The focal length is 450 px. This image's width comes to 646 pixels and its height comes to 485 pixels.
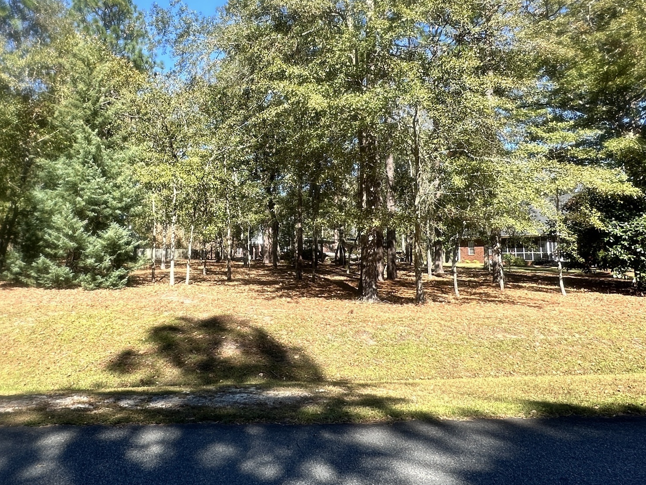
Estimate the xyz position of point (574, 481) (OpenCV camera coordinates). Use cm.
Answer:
(196, 192, 468)

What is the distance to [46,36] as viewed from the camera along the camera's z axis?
20.2 m

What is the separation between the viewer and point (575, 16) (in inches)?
797

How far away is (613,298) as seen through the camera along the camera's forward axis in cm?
1706

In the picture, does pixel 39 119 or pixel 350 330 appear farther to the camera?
pixel 39 119

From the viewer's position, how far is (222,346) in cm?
956

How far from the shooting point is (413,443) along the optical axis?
16.6 ft

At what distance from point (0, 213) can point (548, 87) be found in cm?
2131

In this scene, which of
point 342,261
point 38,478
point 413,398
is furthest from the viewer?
point 342,261

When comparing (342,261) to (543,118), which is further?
(342,261)

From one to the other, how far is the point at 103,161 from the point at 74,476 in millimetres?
14117

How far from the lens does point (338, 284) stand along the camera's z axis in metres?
18.6

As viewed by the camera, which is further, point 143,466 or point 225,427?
point 225,427

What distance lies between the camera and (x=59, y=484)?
3.59 m

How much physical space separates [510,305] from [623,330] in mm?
2763

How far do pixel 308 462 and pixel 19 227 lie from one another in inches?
717

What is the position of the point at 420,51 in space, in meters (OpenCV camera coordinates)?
(2.42, -5.29, 12.27)

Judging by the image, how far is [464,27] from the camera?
1380 centimetres

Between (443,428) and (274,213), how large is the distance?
1758 centimetres

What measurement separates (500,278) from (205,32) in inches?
595

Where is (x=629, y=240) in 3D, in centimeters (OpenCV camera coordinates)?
(1016, -43, 1858)

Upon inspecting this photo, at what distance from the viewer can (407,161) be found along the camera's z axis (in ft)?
44.6

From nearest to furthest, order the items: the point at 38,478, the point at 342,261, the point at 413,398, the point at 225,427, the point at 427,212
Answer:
the point at 38,478 < the point at 225,427 < the point at 413,398 < the point at 427,212 < the point at 342,261
